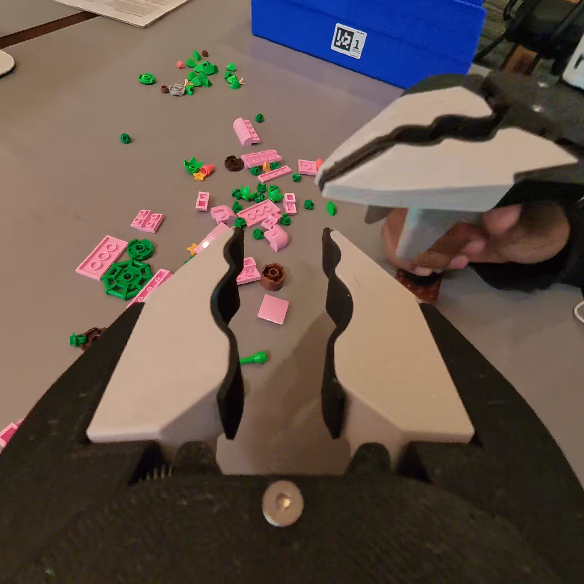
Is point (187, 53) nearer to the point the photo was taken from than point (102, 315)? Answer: No
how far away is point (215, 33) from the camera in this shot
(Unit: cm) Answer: 43.1cm
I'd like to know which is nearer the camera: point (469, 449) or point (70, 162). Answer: Point (469, 449)
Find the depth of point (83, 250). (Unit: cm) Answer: 21.8cm
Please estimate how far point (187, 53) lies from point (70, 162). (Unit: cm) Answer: 22.9cm
